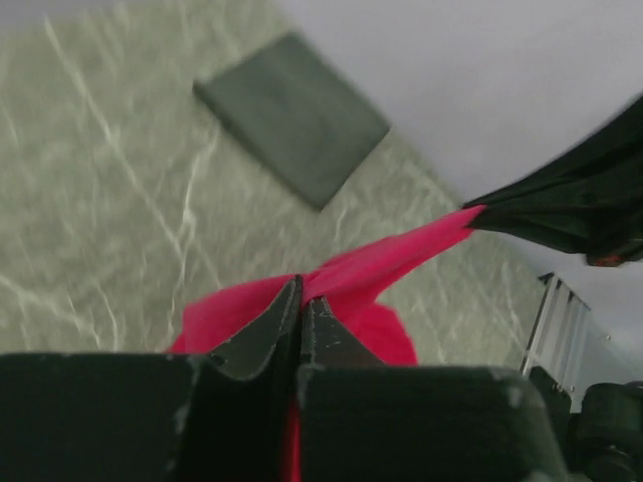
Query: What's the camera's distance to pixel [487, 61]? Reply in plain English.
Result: The distance from the camera to pixel [487, 61] is 52.3 cm.
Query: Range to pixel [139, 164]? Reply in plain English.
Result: The distance between the camera and pixel [139, 164] comes out to 40.7 cm.
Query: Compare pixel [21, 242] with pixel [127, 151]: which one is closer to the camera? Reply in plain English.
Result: For pixel [21, 242] versus pixel [127, 151], closer to the camera is pixel [21, 242].
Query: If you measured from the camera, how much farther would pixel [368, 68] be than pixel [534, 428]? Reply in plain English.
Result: Taking pixel [534, 428] as the reference, pixel [368, 68] is farther away by 59.2 cm.
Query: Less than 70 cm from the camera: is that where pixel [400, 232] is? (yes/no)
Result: Yes
